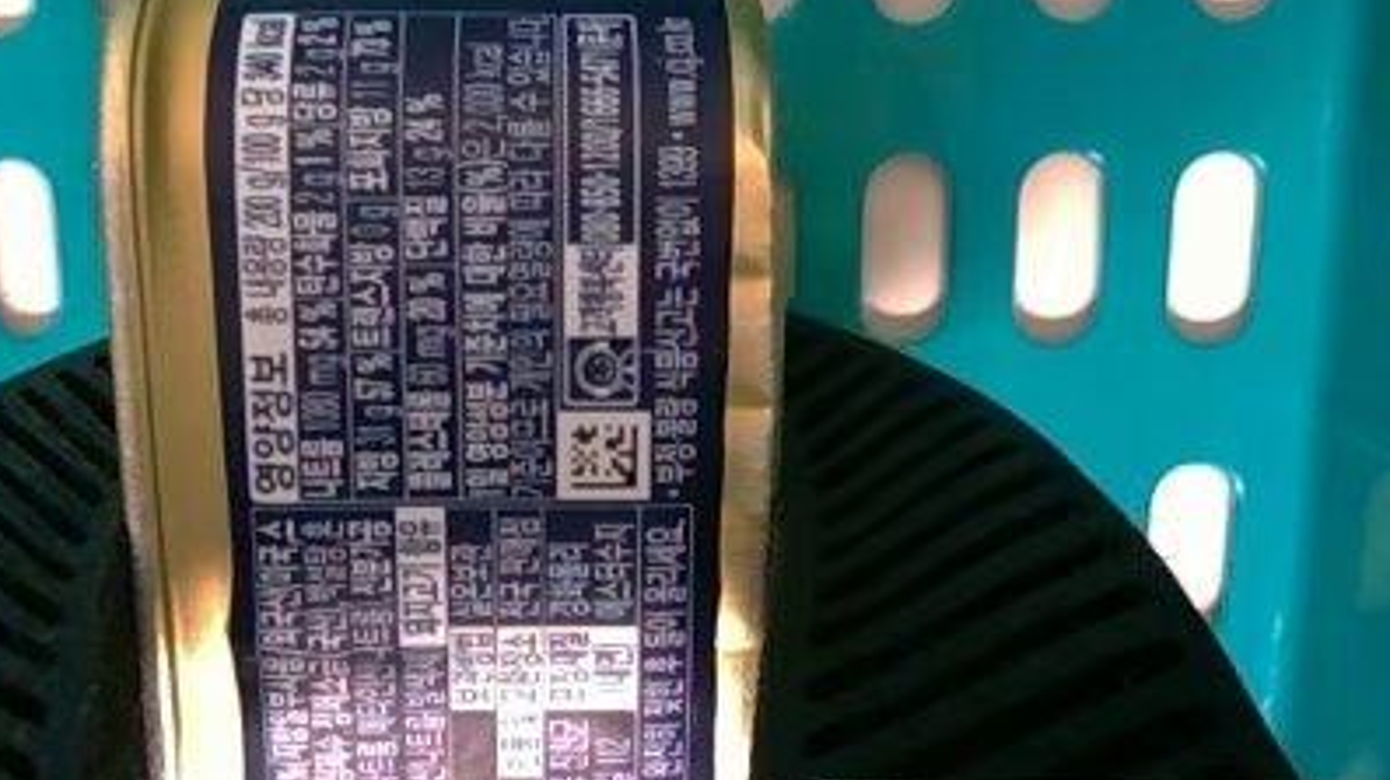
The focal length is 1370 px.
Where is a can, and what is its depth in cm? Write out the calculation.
Position in the image: (474, 508)
Edges: (132, 504), (764, 538)
Apparent span = sqrt((764 - 132)^2 + (538 - 504)^2) = 633 px
Real span ≈ 4.8 cm
Distance from the camera = focal length * real span / apparent span = 1370 * 4.8 / 633 = 10.4 cm
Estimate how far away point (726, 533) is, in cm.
10.5
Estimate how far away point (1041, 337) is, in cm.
16.3
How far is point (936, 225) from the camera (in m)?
0.161
